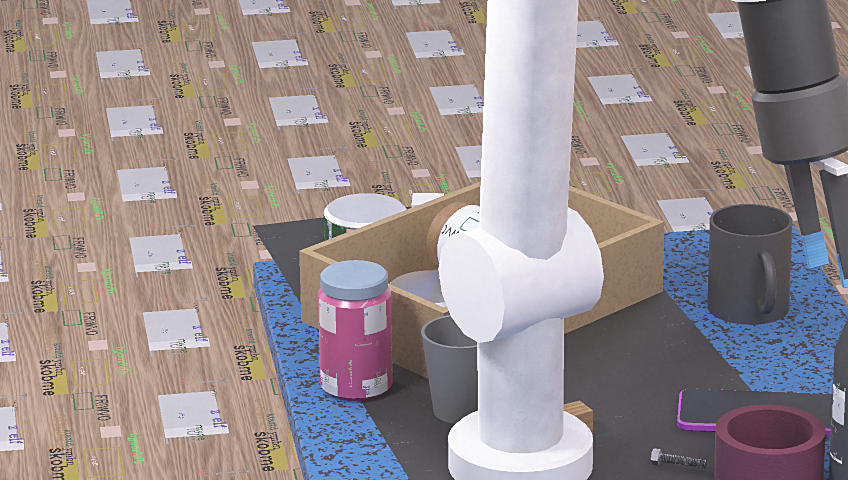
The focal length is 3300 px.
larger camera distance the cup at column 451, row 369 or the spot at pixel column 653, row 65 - the spot at pixel column 653, row 65
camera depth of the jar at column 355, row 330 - 3.01 m
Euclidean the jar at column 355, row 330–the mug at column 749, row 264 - 0.41 m
